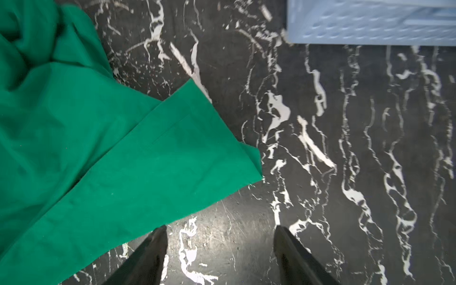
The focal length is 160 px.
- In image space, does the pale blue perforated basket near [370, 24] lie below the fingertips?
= no
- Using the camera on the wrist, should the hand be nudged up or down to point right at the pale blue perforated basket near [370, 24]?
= up
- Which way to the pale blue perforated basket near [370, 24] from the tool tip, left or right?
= right
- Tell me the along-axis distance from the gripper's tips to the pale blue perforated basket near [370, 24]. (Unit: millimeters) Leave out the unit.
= 121
